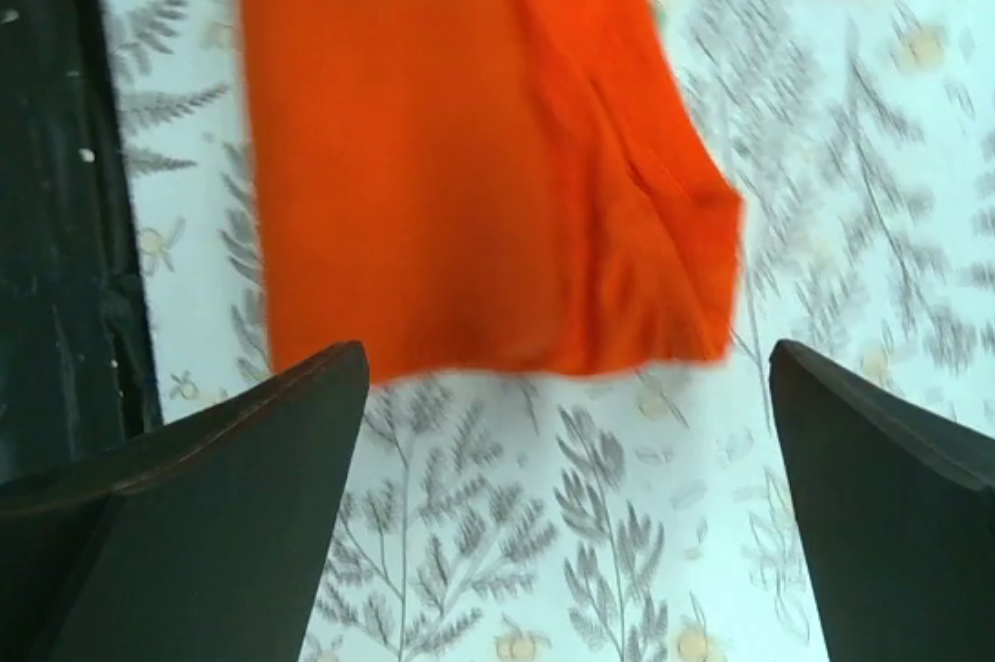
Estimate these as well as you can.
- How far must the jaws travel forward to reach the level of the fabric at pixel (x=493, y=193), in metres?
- 0.085 m
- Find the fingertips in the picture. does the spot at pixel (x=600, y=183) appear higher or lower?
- higher
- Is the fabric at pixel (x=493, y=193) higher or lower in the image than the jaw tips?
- higher
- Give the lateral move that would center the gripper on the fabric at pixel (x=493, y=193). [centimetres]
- left 2.5 cm
